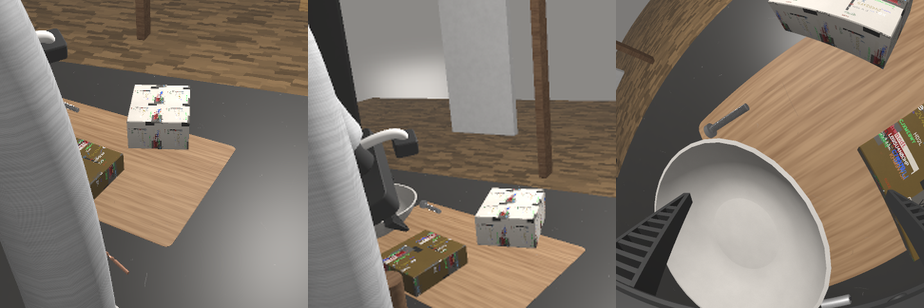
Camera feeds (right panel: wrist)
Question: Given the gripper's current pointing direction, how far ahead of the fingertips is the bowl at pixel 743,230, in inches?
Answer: Estimated 2.0 inches.

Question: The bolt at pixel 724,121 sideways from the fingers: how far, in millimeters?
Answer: Something like 58 millimeters left.

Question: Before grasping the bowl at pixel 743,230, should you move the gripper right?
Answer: no

